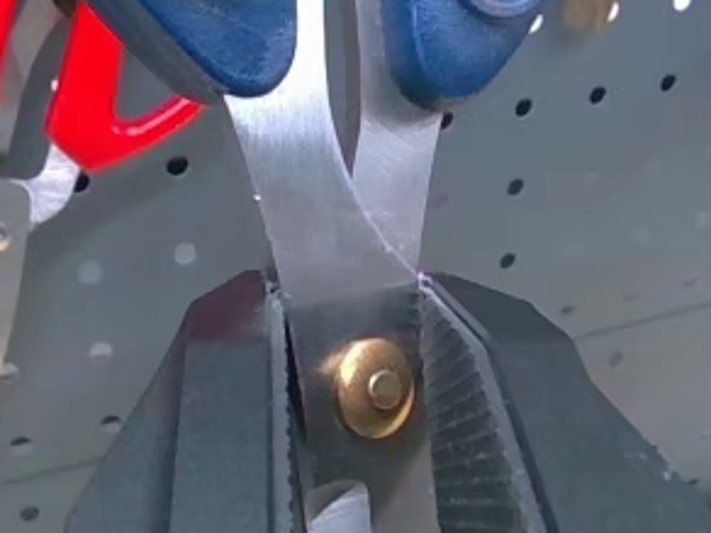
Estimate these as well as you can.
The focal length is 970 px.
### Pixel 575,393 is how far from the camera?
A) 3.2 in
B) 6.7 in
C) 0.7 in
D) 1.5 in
A

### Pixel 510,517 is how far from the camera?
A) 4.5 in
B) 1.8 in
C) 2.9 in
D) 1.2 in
C

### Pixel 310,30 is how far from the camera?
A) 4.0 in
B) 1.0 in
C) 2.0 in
A

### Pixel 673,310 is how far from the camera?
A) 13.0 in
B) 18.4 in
A

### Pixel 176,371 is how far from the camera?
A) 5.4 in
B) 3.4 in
B

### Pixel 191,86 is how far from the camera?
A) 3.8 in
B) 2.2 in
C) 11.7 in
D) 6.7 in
A

